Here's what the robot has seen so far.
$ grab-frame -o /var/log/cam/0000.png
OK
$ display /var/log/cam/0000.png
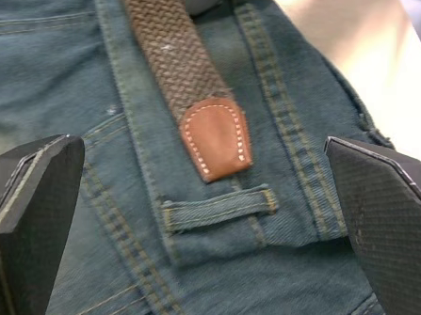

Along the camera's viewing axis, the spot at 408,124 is 8.3 in out.
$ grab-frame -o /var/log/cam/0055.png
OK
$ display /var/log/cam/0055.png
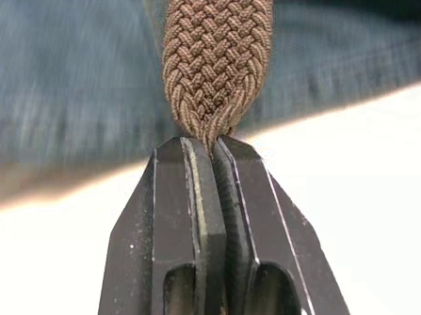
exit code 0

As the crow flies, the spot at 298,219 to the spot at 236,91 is 1.6 in.
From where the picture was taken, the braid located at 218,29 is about 3.8 in away.
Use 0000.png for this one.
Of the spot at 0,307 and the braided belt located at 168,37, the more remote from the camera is the braided belt located at 168,37.
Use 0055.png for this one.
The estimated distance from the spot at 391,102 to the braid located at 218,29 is 4.9 in.
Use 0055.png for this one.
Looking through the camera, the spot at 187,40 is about 3.7 in away.
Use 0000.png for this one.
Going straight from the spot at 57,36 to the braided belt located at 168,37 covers 2.4 in.
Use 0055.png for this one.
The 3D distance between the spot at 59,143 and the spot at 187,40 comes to 2.3 in.
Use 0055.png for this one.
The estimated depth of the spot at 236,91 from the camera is 3.6 in.
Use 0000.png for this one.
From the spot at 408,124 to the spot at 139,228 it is 6.2 in.
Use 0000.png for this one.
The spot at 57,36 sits 7.4 in from the camera.
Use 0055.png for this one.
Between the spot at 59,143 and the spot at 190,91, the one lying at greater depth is the spot at 59,143.
